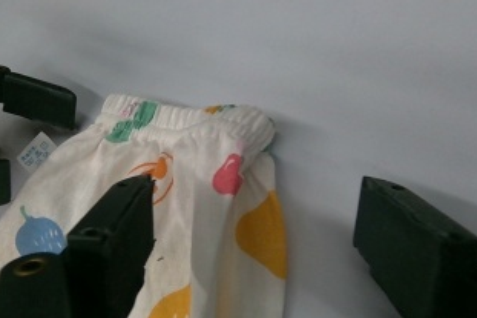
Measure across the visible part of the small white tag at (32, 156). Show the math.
Real size ≈ 2.2 cm
Opposite edges: (23, 166), (50, 139)
Size in the image = sqrt((50 - 23)^2 + (166 - 139)^2) = 38 px
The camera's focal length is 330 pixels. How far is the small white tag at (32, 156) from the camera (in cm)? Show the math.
Depth = focal length * real size / size in the image = 330 * 2.2 / 38 = 19.1 cm
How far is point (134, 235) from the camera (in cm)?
7.7
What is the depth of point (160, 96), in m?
0.190
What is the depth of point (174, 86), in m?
0.188
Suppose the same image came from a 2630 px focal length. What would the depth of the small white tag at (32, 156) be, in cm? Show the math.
Depth = focal length * real size / size in the image = 2630 * 2.2 / 38 = 152.3 cm
